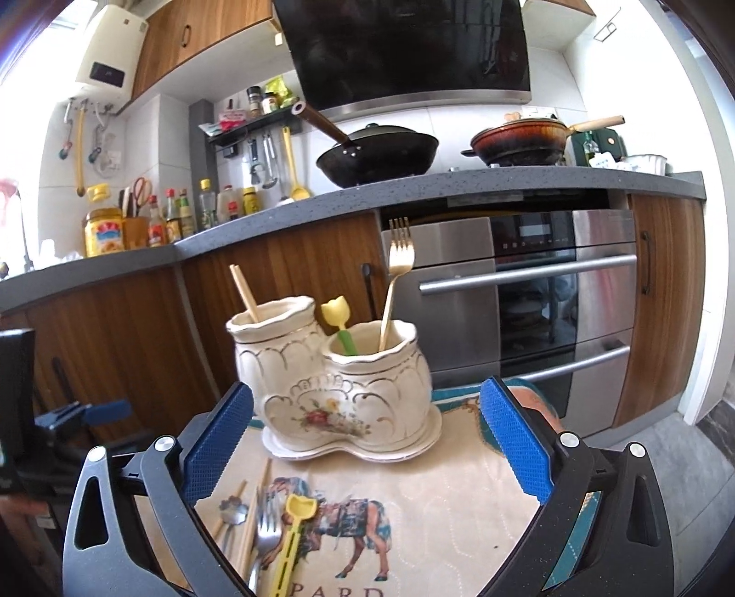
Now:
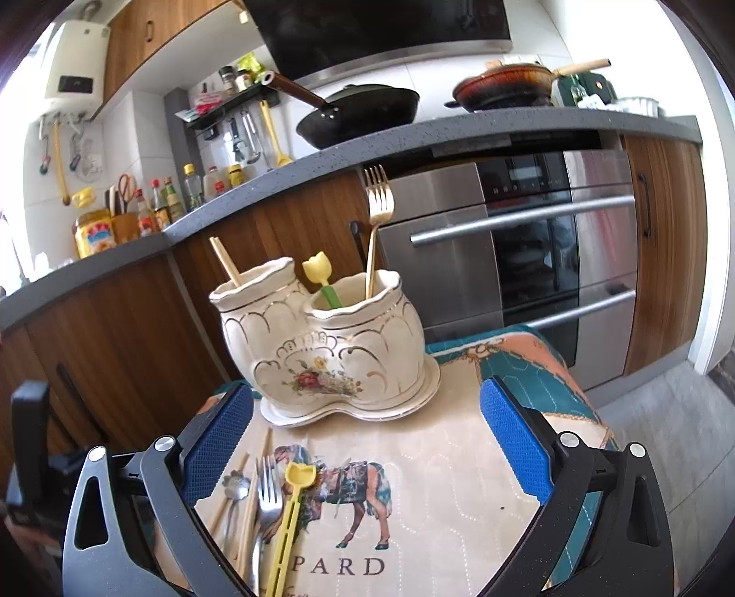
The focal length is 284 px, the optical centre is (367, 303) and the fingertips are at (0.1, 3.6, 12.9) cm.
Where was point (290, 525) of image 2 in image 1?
[290, 554]
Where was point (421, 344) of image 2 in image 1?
[429, 394]
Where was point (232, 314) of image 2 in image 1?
[249, 347]
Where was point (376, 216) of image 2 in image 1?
[396, 267]
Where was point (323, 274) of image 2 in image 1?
[341, 318]
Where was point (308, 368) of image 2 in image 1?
[320, 407]
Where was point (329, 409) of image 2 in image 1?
[332, 447]
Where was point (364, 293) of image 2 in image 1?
[379, 341]
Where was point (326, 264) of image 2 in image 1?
[345, 309]
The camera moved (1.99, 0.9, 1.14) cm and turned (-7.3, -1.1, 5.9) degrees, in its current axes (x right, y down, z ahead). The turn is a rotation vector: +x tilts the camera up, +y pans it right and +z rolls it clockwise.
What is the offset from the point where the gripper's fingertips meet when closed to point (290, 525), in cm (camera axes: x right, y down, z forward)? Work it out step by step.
In image 1: (290, 554)
Lens distortion: too large to triangulate
Depth by eye: about 15.0 cm
Right of the camera: about -5.5 cm
Down from the camera: about 15.8 cm
From the fingertips = (right, down, depth) - fingertips = (-5.5, 15.8, 15.0) - (0.1, 3.6, 12.9) = (-5.6, 12.2, 2.1) cm
Would the fingertips close on that exact spot? no
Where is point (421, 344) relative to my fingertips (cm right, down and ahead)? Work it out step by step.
In image 1: (429, 394)
Lens distortion: too large to triangulate
Depth by eye: about 22.4 cm
Right of the camera: about 4.4 cm
Down from the camera: about 3.3 cm
From the fingertips = (right, down, depth) - fingertips = (4.4, 3.3, 22.4) - (0.1, 3.6, 12.9) = (4.3, -0.3, 9.5) cm
Would the fingertips close on that exact spot? no
